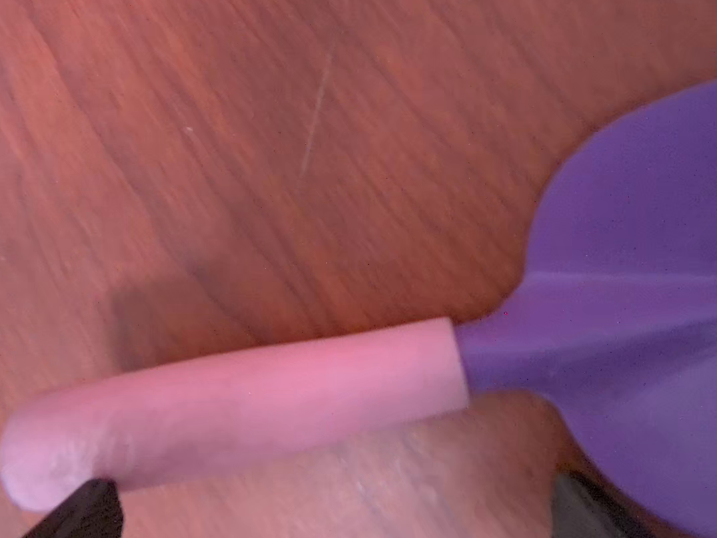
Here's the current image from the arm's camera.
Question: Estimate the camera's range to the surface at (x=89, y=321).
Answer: Around 5.1 inches.

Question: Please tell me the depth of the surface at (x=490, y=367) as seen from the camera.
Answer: Around 3.5 inches.

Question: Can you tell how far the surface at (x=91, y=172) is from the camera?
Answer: Around 4.7 inches.

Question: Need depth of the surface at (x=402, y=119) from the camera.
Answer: Around 3.8 inches.

